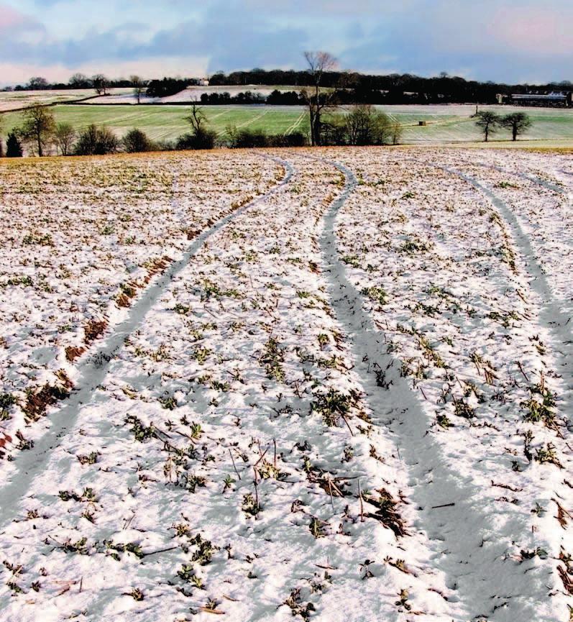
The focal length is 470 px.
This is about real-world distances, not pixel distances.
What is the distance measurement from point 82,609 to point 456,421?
5.85 meters

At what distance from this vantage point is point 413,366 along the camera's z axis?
367 inches

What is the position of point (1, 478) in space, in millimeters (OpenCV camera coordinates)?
(-4148, 2441, 6867)

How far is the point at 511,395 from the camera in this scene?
27.5 feet

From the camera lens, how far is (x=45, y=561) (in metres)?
5.54

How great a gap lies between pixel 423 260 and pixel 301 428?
9.55m

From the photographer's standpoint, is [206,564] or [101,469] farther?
[101,469]

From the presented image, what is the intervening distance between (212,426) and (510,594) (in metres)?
4.72

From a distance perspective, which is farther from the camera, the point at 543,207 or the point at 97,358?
the point at 543,207

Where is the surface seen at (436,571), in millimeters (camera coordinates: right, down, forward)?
(1719, 2992, 5418)

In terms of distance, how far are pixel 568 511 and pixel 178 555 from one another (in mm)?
4890

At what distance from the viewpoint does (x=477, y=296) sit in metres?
12.4

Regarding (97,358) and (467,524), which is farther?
(97,358)

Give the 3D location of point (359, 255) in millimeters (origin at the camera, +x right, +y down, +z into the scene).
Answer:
(2472, -1885, 16047)

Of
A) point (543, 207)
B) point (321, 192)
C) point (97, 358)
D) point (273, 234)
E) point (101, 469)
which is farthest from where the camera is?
point (321, 192)

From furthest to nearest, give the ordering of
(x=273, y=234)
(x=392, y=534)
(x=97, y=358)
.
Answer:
(x=273, y=234), (x=97, y=358), (x=392, y=534)

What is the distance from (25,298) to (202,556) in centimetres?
979

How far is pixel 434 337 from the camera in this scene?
10461 millimetres

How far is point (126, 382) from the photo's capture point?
9.09 metres

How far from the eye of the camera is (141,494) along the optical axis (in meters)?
6.51

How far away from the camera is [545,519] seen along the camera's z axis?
5.77m

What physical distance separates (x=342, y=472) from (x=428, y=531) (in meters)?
1.38

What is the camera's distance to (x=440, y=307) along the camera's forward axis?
11.9m
